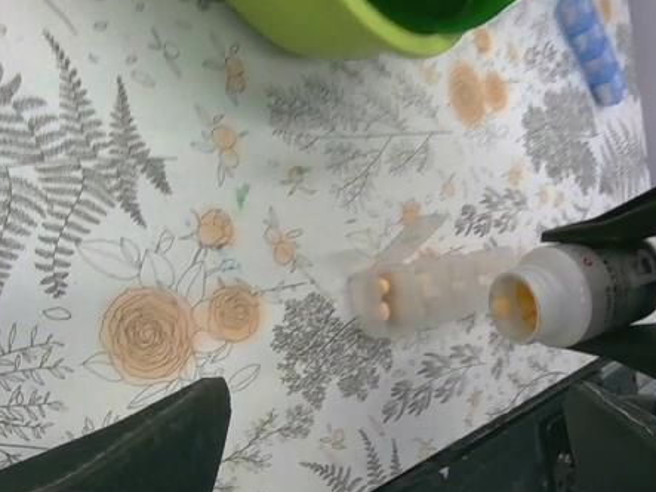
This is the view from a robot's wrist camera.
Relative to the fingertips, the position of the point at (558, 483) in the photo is lower.
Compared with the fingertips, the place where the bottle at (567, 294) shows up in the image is higher.
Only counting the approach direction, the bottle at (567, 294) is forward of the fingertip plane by 9.8cm.
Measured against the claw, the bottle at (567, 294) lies right.
